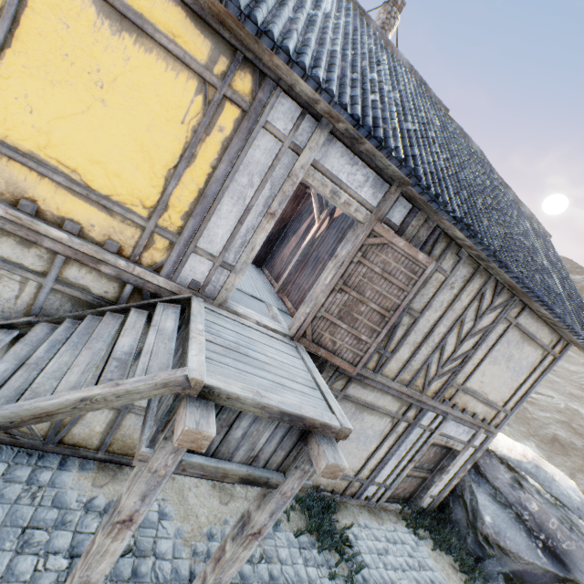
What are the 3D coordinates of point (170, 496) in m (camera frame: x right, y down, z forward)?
(-1.92, 3.22, 4.59)

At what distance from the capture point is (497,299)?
5727mm

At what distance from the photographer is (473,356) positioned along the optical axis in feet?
20.1

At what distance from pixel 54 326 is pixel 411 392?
6.06 metres

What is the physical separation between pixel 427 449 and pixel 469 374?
2173mm

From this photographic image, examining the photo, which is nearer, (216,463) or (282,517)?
(216,463)

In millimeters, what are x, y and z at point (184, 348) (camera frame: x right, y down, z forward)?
(-1035, 542, 2818)

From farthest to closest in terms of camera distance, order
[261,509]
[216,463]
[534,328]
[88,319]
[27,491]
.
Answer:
[534,328], [27,491], [88,319], [261,509], [216,463]

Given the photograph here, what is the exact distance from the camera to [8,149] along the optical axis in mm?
2943

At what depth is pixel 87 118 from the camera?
305 cm

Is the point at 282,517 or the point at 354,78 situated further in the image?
the point at 282,517

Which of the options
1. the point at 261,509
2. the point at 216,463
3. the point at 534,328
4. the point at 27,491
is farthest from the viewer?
the point at 534,328

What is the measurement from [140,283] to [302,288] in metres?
3.65

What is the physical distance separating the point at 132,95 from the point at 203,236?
1624 millimetres

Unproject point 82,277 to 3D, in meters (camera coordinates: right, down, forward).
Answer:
(-2.54, -0.17, 3.54)

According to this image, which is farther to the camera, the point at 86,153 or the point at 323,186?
the point at 323,186

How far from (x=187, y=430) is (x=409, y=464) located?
21.7ft

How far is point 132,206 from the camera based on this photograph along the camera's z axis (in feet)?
11.3

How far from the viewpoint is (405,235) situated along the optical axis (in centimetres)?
466

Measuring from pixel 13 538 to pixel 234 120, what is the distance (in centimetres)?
533

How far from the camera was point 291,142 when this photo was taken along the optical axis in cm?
367

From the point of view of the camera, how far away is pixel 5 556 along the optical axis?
309 centimetres

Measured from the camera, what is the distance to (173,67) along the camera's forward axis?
3105 mm
